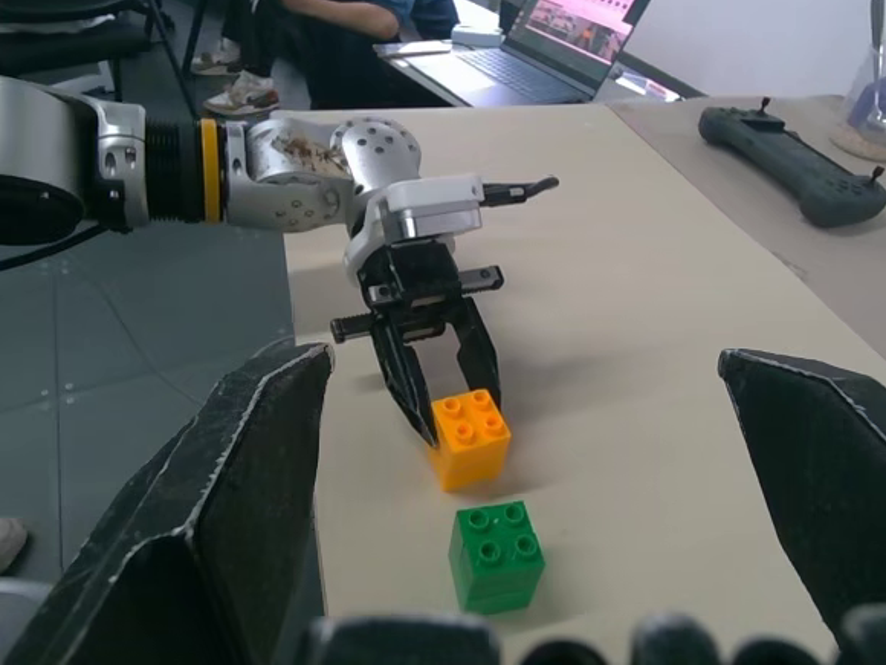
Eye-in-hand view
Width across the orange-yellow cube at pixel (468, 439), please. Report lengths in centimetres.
It measures about 4.1 cm.
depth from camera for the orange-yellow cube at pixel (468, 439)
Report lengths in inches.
Roughly 11.1 in.
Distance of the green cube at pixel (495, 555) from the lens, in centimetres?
23.5 cm or so.
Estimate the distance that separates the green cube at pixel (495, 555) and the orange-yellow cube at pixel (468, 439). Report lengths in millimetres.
They're about 59 mm apart.
